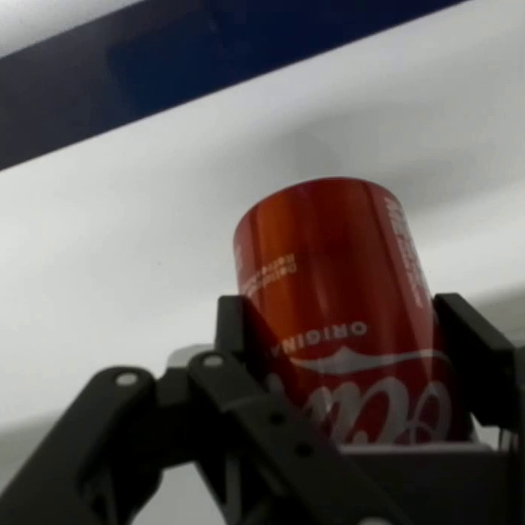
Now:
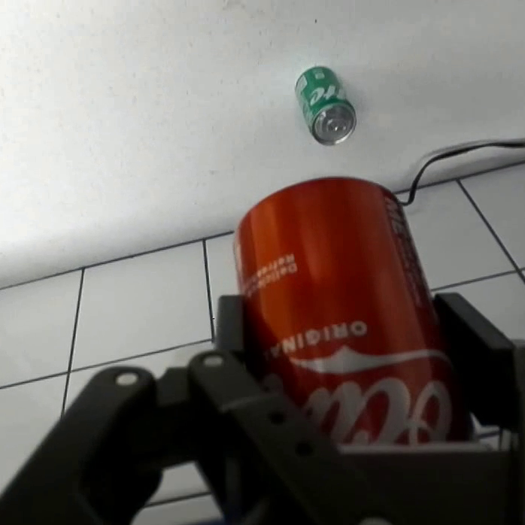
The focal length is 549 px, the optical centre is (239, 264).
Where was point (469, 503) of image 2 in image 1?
on the gripper
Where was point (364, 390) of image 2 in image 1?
moved
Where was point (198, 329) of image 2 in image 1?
hidden
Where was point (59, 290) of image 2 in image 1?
hidden
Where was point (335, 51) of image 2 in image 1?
out of view
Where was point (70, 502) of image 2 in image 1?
on the gripper
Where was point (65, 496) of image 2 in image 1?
on the gripper
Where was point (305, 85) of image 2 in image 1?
out of view
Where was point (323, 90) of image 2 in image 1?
out of view
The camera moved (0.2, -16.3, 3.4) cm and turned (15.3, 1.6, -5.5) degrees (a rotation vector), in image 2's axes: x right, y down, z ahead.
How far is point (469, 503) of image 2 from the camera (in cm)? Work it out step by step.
In image 1: it moves with the camera, so can't triangulate
Depth ≈ 8.4 cm
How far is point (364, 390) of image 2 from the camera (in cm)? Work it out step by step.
In image 1: it moved, so can't triangulate
Depth ≈ 12.8 cm
